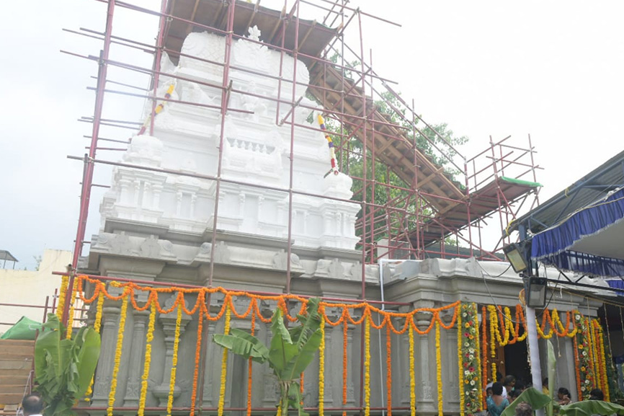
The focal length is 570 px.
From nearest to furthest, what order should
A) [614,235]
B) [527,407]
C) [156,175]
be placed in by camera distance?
[527,407] → [614,235] → [156,175]

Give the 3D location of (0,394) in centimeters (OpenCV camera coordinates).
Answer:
(-455, 274, 860)

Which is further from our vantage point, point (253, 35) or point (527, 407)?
point (253, 35)

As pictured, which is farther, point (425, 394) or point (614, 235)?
point (425, 394)

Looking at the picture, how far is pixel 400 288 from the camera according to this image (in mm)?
10511

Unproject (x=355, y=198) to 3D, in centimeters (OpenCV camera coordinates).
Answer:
(188, -39, 2432)

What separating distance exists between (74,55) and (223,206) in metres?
3.93

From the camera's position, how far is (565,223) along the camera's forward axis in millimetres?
7105

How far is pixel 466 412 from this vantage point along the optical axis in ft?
30.1

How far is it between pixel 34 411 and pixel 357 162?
62.8 ft

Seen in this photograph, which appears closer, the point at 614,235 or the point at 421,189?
the point at 614,235

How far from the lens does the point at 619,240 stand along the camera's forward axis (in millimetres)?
7574

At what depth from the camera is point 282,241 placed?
36.1 feet

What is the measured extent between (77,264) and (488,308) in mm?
6868

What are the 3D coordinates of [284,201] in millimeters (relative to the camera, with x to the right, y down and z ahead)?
(-585, -137, 12713)

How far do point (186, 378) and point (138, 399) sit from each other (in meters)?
0.87

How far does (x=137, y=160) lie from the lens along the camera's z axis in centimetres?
1213

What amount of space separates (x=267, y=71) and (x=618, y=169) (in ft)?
34.5

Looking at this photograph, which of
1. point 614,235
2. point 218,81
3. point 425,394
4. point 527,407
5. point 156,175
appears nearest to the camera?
point 527,407

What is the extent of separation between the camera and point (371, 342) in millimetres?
10638

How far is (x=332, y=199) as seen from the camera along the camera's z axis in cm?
1232

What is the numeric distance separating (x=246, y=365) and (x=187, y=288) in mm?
1876

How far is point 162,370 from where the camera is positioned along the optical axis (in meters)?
9.42
